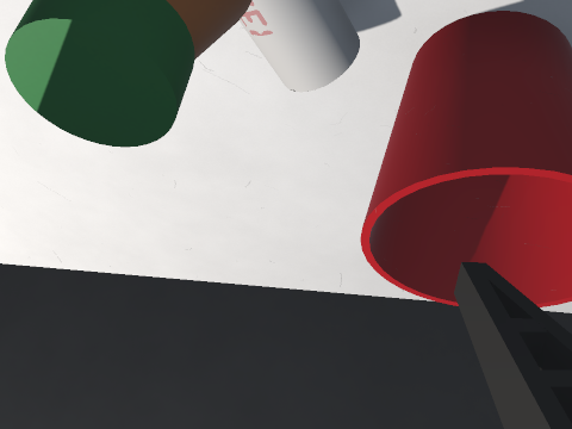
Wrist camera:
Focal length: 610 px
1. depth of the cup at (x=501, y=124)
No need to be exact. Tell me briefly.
Roughly 180 millimeters.
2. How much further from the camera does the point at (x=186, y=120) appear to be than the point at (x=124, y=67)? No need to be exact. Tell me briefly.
202 millimeters.
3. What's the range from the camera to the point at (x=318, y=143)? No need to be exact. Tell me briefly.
I'd say 299 millimeters.
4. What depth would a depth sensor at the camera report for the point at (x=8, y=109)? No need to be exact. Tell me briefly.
314 millimeters from the camera.
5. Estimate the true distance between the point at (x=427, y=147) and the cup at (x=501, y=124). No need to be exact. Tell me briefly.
Around 22 millimeters.
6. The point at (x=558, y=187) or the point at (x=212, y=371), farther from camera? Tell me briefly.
That's the point at (x=212, y=371).
